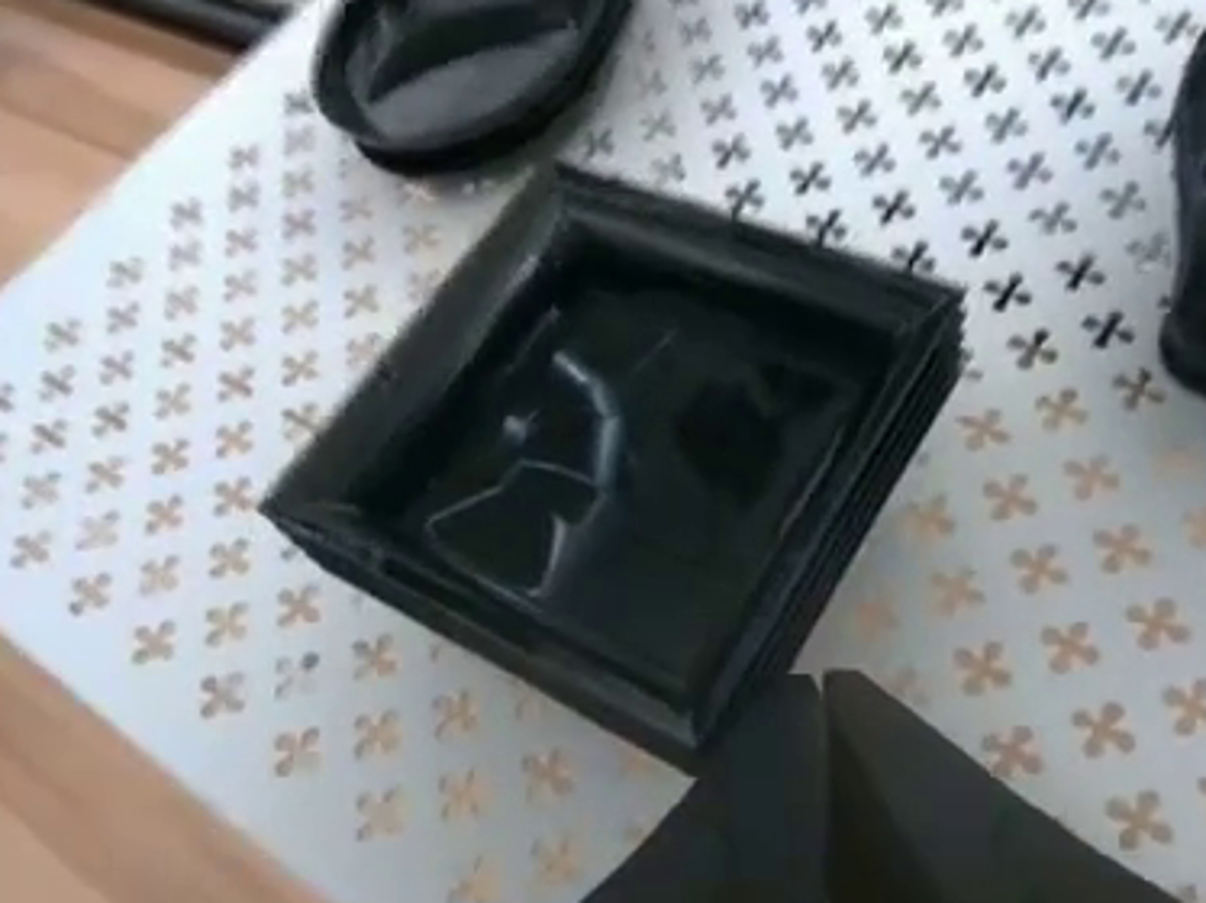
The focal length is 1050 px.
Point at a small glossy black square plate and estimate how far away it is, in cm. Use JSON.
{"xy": [591, 482], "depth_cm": 12.5}
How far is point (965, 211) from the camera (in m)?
0.169
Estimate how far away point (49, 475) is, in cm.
17.4
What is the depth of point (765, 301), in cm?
12.9
